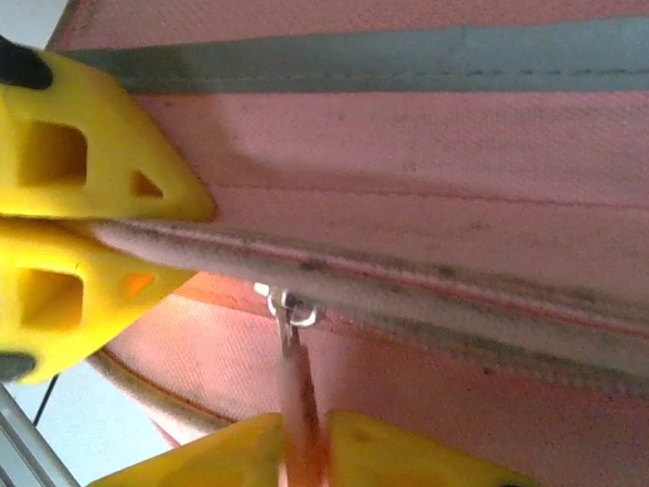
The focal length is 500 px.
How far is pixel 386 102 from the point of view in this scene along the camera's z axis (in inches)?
3.53

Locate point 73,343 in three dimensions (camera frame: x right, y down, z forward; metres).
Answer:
(-0.044, 0.018, 0.084)

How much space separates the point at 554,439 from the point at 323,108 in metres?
0.07

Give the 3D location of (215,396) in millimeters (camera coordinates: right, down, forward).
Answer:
(-24, 33, 106)

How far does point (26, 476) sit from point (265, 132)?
323mm

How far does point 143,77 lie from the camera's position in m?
0.11

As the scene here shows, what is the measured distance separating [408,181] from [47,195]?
60mm

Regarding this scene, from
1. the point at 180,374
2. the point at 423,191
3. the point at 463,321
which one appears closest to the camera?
the point at 463,321

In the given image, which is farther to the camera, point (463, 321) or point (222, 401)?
point (222, 401)

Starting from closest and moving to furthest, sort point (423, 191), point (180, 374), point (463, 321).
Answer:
point (463, 321) → point (423, 191) → point (180, 374)

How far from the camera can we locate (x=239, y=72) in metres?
0.10

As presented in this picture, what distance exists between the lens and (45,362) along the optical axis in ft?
0.27

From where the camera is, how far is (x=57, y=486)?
0.29 meters

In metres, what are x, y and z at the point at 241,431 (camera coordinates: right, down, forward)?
(-0.014, 0.031, 0.080)

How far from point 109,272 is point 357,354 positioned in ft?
0.16

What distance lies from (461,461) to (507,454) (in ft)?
0.07

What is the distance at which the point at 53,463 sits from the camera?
0.29 metres

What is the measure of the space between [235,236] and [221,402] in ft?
0.15

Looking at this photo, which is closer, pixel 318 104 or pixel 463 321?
pixel 463 321

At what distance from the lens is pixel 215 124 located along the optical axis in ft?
0.33

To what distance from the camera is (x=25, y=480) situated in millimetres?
303

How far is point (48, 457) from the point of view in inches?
11.60
